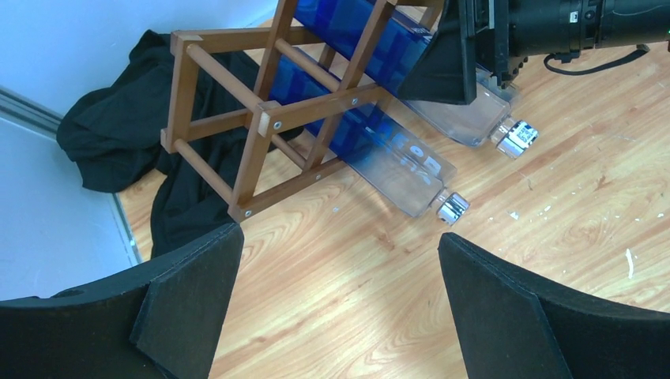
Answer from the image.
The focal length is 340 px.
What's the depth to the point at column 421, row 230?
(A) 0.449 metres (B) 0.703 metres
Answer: A
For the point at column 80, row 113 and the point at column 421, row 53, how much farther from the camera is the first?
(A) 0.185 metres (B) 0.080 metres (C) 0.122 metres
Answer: A
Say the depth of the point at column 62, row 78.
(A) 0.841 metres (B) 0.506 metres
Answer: B
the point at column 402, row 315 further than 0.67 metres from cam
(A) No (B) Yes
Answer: A
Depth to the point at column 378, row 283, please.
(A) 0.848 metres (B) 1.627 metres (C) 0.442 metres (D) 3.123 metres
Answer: C
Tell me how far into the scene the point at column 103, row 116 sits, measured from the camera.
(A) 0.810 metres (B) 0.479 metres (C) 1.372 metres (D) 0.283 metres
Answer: B
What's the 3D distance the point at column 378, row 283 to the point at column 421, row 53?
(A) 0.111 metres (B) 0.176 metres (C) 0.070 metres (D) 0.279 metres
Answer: D
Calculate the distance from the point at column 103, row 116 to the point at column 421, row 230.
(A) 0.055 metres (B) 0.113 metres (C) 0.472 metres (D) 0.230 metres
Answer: C
